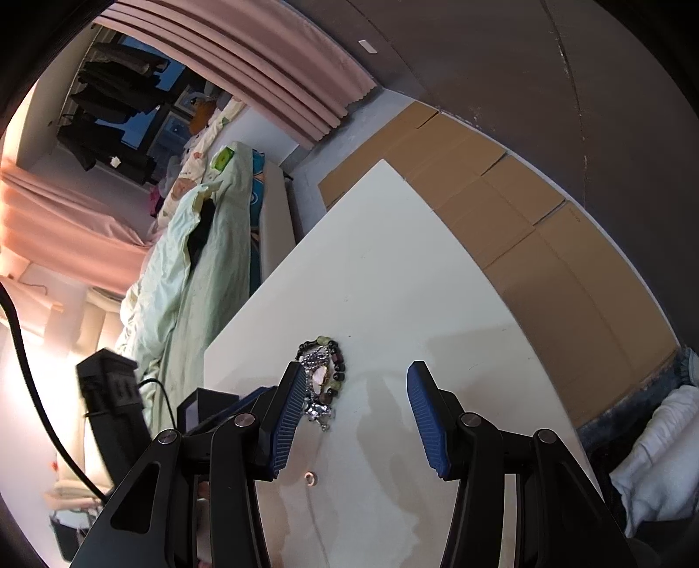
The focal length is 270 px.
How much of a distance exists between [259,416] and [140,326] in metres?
1.023

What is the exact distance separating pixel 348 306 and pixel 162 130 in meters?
2.874

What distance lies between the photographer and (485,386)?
134 millimetres

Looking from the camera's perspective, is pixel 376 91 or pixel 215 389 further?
pixel 376 91

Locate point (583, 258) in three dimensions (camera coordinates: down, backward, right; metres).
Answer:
(-0.095, -0.431, 0.512)

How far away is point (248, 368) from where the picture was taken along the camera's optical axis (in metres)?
0.317

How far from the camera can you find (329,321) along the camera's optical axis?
0.794 ft

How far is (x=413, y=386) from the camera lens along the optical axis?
0.364ft

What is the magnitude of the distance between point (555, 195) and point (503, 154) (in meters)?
0.230

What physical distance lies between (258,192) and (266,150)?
682 mm

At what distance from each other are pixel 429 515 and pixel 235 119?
182.8 centimetres

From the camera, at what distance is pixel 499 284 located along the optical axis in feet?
1.846

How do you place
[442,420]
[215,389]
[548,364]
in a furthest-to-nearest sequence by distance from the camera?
[548,364] → [215,389] → [442,420]

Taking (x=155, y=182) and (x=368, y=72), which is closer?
(x=368, y=72)

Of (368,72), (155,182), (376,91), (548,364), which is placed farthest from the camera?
(155,182)

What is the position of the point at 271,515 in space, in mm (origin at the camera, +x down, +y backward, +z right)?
(227, -207, -87)

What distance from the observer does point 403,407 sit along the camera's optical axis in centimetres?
16.6

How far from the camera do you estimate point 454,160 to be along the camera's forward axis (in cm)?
76.6

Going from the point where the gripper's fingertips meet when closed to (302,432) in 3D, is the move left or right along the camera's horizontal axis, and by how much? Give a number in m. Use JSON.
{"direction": "left", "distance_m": 0.046}

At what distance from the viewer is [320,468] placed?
0.193m

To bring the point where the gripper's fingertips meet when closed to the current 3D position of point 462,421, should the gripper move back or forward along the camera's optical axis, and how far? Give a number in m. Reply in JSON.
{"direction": "back", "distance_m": 0.053}

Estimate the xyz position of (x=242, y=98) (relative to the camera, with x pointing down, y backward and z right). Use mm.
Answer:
(-1105, -1074, -604)

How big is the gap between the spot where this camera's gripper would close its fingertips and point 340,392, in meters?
0.086

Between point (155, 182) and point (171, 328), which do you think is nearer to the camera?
point (171, 328)

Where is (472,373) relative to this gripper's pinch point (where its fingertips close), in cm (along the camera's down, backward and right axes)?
(0.6, -1.3, 6.8)

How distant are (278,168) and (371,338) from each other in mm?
1572

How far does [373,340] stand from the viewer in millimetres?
202
